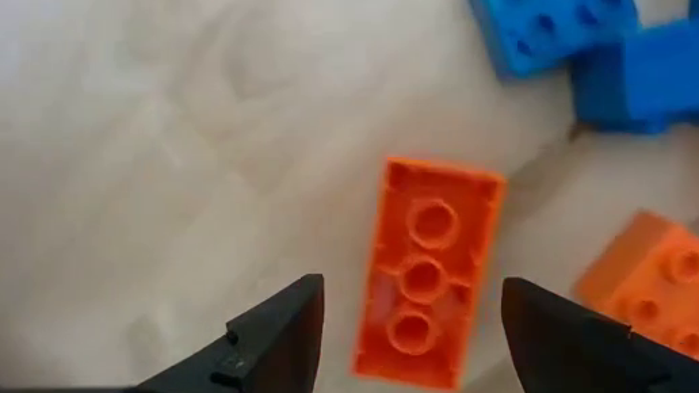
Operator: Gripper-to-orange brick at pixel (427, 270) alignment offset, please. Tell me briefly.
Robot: Slide 0.6 cm right and 0.3 cm up.
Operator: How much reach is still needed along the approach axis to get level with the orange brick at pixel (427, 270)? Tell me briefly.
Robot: Around 1.1 cm to go.
